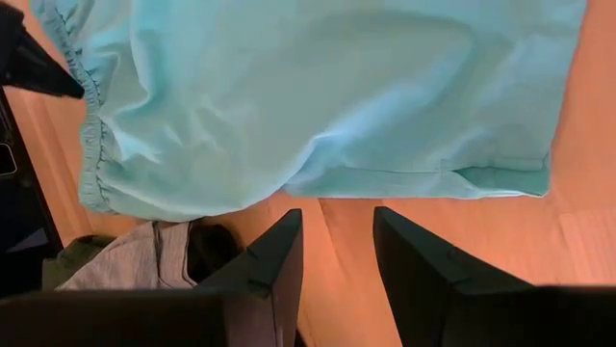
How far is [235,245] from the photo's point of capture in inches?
10.95

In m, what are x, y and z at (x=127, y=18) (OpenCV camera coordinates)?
(-0.157, -0.136, 0.271)

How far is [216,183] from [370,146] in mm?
131

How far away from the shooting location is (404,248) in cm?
7.7

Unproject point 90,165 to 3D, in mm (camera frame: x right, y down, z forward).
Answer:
(-215, -9, 308)

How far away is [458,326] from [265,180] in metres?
0.19

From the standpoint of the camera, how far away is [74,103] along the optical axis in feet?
1.18

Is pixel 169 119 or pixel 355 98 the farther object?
pixel 169 119

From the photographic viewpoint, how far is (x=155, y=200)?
0.906ft

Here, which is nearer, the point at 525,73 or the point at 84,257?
the point at 525,73

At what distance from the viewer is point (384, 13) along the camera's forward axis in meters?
0.19

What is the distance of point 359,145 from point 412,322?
0.14 meters

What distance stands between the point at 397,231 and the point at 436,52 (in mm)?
138

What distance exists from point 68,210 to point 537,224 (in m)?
0.51

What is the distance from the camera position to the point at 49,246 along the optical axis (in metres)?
0.46

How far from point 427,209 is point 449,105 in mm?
66

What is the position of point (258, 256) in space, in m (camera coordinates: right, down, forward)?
(-0.011, 0.018, 0.070)

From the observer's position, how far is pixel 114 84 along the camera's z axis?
0.29 metres

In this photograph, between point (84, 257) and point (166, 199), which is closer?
point (166, 199)

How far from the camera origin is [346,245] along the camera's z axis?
0.760ft

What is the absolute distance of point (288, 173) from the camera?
22.8cm

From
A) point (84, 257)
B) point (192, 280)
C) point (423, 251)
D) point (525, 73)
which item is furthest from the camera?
point (84, 257)

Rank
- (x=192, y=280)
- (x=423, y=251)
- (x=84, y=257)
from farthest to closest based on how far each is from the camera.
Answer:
(x=84, y=257) → (x=192, y=280) → (x=423, y=251)
